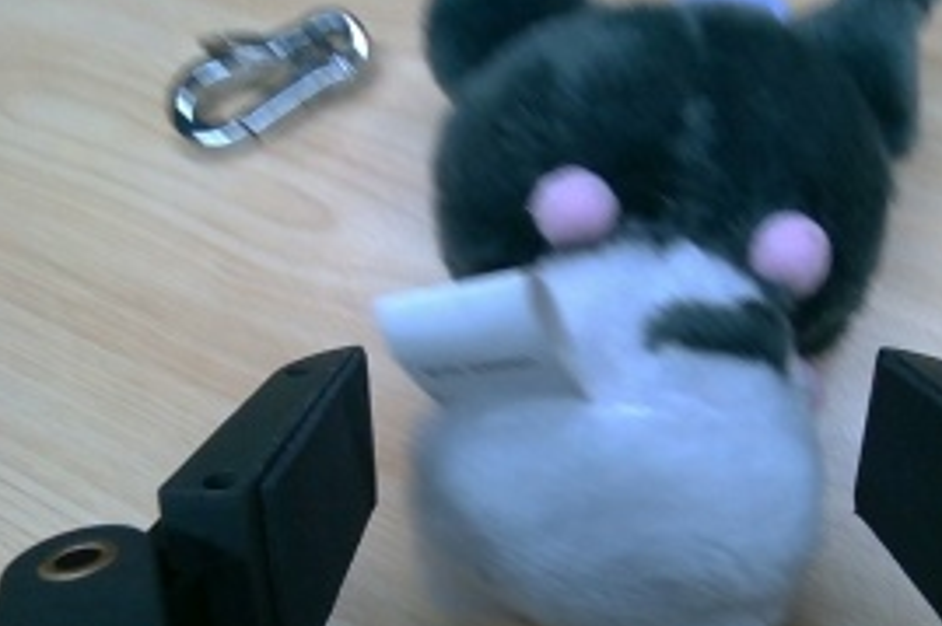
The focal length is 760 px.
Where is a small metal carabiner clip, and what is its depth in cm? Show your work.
Position in the image: (260, 75)
Endpoints: (173, 111), (363, 30)
Size in the image = sqrt((363 - 173)^2 + (111 - 30)^2) = 207 px
Actual size ≈ 4.7 cm
Depth = focal length * actual size / size in the image = 760 * 4.7 / 207 = 17.3 cm
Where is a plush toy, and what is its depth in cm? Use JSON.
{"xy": [677, 134], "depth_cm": 10.4}
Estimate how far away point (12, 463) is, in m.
0.144
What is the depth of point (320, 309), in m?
0.152
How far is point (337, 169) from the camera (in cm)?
16.7
